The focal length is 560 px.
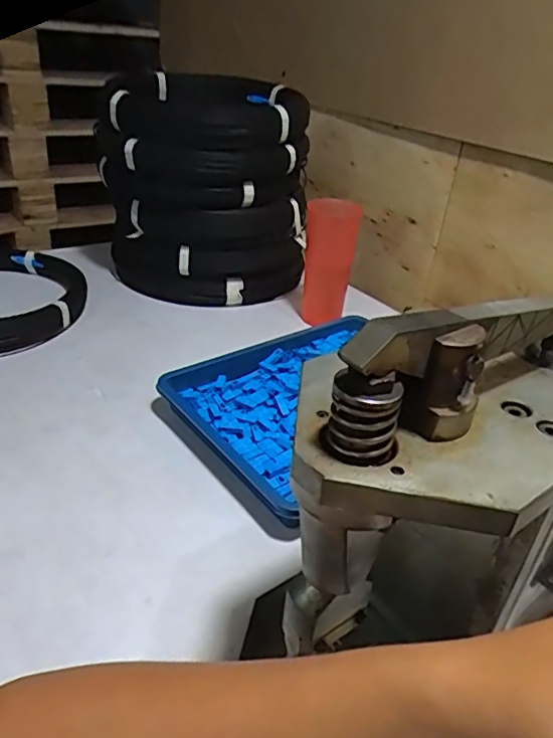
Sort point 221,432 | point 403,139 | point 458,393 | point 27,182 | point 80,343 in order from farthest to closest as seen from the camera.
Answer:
point 27,182, point 403,139, point 80,343, point 221,432, point 458,393

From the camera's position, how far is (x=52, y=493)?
1.629 ft

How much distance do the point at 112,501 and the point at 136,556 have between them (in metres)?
0.07

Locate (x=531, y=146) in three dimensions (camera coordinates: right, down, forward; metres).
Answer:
(0.342, -0.299, 0.756)

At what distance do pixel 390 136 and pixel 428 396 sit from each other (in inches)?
30.99

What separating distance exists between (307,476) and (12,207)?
136.5cm

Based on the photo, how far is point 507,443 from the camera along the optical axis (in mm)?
265

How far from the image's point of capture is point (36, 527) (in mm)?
466

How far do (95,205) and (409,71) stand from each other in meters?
0.92

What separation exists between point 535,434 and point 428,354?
0.07 meters

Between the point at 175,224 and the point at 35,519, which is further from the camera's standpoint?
the point at 175,224

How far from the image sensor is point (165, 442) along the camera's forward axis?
58.6 centimetres

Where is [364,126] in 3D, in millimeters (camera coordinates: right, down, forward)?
(147, -406, 943)

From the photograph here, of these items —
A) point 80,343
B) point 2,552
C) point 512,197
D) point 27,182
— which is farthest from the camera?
point 27,182

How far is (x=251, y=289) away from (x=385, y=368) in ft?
2.08

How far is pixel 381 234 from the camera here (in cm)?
100.4

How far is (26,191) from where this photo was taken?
133.7cm

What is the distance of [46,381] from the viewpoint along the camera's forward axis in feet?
2.13

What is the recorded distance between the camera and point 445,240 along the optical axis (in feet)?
3.00

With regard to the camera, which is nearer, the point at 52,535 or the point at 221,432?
the point at 52,535

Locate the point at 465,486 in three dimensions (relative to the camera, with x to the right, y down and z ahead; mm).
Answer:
(78, 48, 233)

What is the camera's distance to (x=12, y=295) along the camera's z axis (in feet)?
2.82

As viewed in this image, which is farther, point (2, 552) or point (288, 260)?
point (288, 260)
